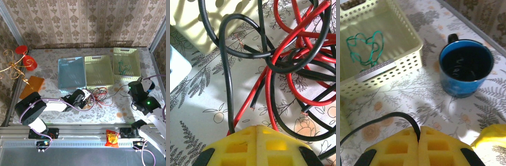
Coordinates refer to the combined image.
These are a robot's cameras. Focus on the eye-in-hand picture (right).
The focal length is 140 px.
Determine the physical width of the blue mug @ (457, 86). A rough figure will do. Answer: 3 inches
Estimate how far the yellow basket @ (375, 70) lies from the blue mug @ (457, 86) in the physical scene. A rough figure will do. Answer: 6 inches
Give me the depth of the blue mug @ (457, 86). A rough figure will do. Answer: 9 inches
